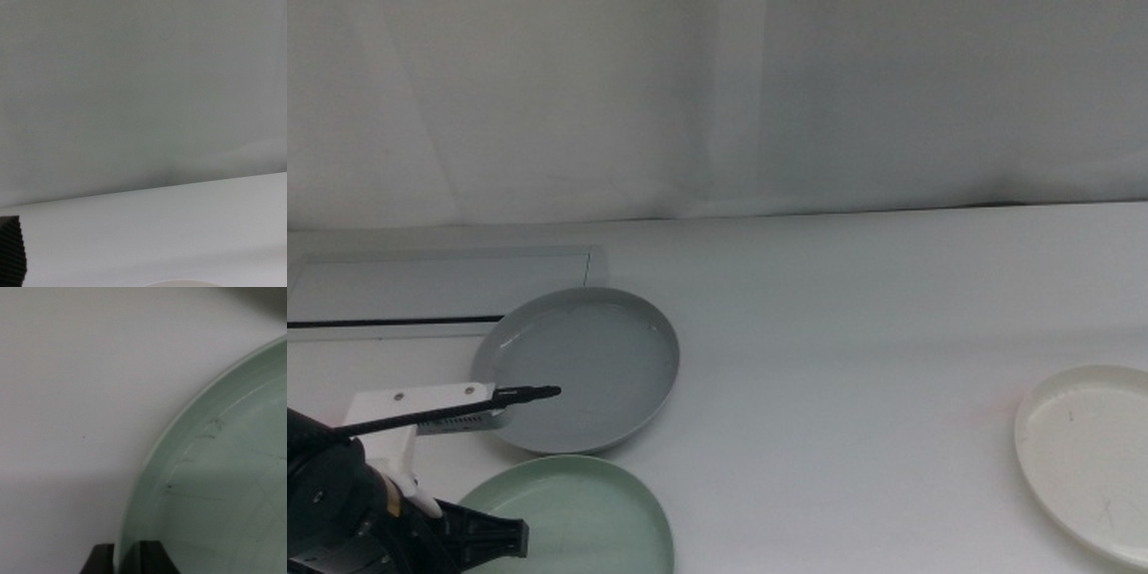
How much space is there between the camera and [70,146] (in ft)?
1.931

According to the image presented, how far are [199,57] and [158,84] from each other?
0.241ft

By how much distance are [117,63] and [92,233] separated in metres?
0.252

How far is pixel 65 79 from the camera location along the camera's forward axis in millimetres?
549

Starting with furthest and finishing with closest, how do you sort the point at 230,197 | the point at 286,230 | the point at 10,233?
1. the point at 230,197
2. the point at 286,230
3. the point at 10,233

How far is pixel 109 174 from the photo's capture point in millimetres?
613

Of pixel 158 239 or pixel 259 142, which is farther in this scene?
pixel 259 142

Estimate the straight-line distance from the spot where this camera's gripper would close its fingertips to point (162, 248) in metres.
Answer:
0.353

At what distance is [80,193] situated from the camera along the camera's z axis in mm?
621

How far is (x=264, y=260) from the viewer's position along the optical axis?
0.409 metres

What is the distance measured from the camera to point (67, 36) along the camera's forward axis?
1.731 ft

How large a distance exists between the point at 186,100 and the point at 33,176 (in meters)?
0.281

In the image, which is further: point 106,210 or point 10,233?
point 106,210

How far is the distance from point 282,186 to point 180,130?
0.612ft

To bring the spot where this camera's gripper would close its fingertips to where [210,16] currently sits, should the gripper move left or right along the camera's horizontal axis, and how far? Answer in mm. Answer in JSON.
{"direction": "right", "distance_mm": 87}

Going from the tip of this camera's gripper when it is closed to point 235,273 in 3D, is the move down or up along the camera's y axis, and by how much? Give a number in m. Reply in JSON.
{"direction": "down", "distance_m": 0.111}

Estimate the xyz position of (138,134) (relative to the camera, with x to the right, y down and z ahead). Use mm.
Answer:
(-8, -14, 590)

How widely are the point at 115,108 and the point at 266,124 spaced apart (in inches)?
10.04

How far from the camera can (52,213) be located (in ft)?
1.901

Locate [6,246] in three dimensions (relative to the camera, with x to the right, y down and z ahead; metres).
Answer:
(-0.041, 0.031, 0.109)

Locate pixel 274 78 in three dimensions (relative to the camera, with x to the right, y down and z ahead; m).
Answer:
(0.212, -0.105, 0.578)

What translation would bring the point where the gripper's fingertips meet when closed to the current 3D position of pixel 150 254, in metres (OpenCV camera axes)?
(-0.003, 0.105, 0.331)

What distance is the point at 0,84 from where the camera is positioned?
546 millimetres

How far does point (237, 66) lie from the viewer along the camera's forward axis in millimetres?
563

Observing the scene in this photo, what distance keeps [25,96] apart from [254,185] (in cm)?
38.8

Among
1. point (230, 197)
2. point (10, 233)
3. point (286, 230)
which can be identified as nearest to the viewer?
point (10, 233)

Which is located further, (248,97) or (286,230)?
(248,97)
